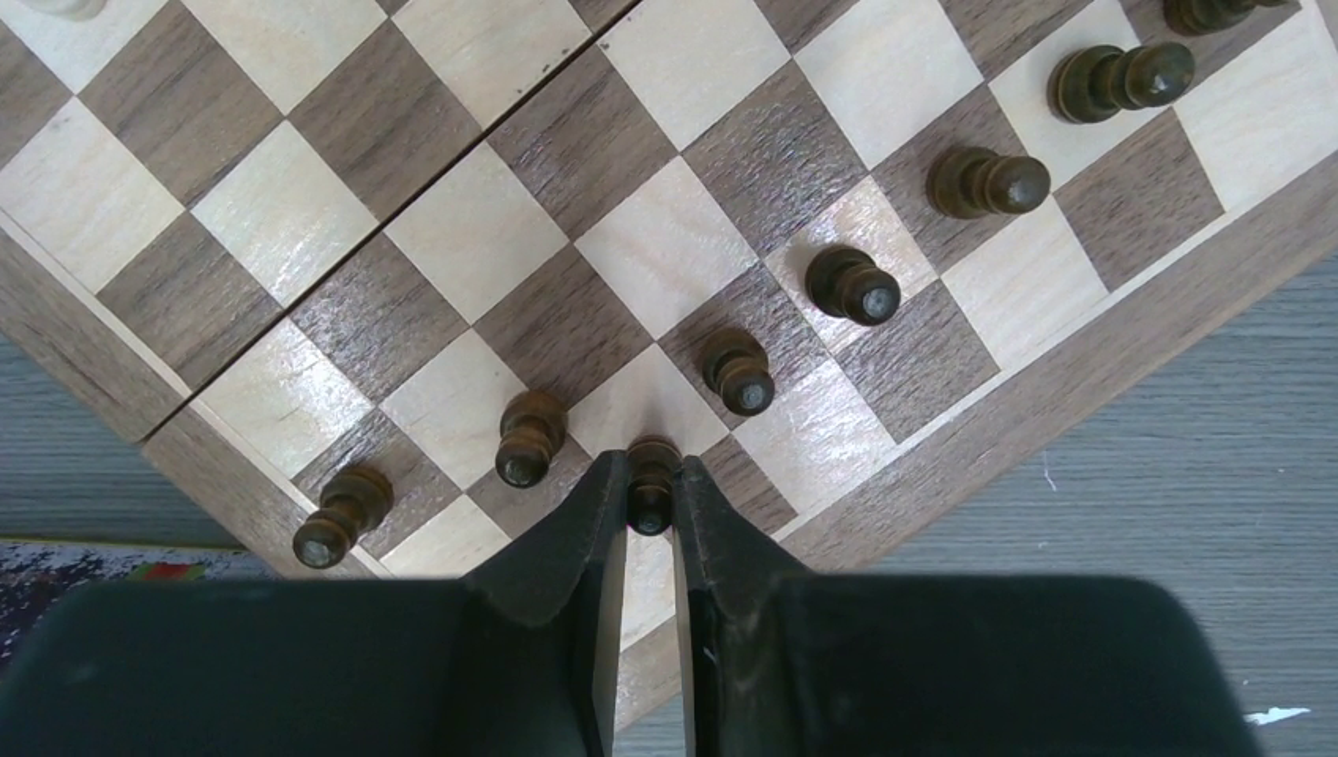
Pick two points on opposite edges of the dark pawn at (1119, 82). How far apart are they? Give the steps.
Real size ≈ 2.6 cm
Endpoints: (1052, 86), (1192, 79)
Size in pixels = sqrt((1192 - 1052)^2 + (86 - 79)^2) = 140 px
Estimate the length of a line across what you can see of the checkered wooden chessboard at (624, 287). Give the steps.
Real size ≈ 28.1 cm
Endpoints: (65, 287), (1272, 287)
Size in pixels = 1272 - 65 = 1207 px
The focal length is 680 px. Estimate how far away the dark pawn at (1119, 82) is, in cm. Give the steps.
Depth = focal length * real size / size in pixels = 680 * 2.6 / 140 = 12.6 cm
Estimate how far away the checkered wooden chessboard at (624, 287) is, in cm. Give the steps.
Depth = focal length * real size / size in pixels = 680 * 28.1 / 1207 = 15.8 cm
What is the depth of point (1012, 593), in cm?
3.3
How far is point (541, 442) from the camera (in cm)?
14.5
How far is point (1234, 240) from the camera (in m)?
0.159
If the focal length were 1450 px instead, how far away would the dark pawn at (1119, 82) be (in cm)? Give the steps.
Depth = focal length * real size / size in pixels = 1450 * 2.6 / 140 = 26.9 cm
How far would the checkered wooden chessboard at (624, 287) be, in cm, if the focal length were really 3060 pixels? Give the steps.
Depth = focal length * real size / size in pixels = 3060 * 28.1 / 1207 = 71.2 cm
